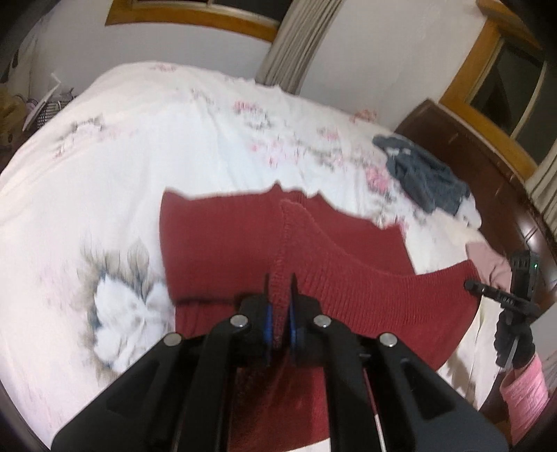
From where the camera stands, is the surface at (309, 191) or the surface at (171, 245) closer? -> It looks like the surface at (171, 245) is nearer.
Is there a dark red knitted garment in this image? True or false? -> true
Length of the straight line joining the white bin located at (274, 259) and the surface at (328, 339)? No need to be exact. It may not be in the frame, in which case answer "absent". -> absent
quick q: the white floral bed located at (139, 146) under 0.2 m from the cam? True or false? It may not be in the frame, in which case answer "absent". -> false
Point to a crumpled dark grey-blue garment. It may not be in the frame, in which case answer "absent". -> (422, 173)
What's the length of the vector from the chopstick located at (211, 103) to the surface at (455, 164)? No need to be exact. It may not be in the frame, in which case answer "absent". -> absent
